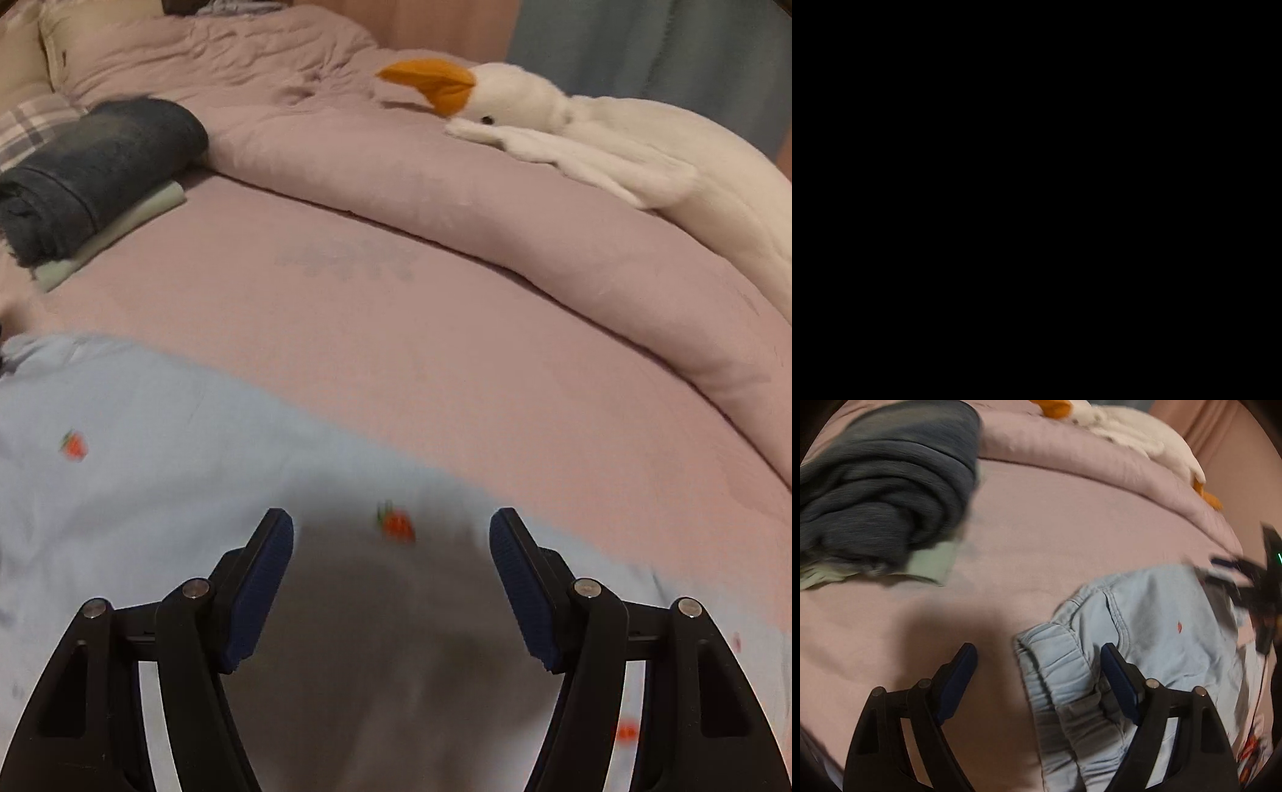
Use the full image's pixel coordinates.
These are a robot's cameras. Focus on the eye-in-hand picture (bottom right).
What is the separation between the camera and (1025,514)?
17.8 centimetres

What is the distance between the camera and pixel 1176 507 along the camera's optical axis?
31.5 cm

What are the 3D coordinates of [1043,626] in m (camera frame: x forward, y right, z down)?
(0.116, 0.001, 0.019)

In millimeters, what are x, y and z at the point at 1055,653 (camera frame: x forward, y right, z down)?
(109, 8, 34)

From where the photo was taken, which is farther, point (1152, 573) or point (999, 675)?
point (1152, 573)

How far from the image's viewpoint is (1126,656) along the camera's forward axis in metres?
0.126

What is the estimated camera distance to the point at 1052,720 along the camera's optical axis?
0.096m

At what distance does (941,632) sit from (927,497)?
0.270 feet

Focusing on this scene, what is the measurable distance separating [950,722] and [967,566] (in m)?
0.111

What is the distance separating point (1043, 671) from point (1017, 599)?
0.178ft

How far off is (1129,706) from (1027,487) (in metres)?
0.242

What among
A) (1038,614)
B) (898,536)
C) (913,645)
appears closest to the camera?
(898,536)

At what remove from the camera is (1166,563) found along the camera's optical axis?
0.215 m

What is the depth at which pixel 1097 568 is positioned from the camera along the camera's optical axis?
168 mm

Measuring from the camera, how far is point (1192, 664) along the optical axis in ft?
0.450

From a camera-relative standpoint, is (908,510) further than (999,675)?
No

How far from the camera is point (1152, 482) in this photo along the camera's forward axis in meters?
0.267
